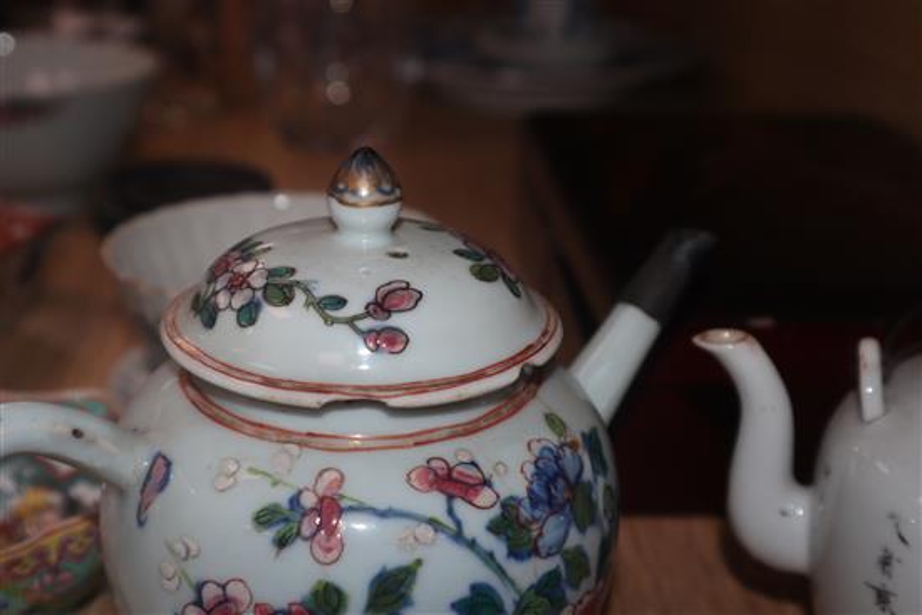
How long is the white teapot spout @ (763, 456) in actual size?
A. 0.103 m B. 0.057 m
B
For the log: distance between the teapot finial @ (364, 200) and the white teapot spout @ (763, 456)?
A. 0.118 m B. 0.072 m
A
What is the maximum extent of the teapot lid @ (359, 309)?
A. 0.080 m B. 0.044 m
A
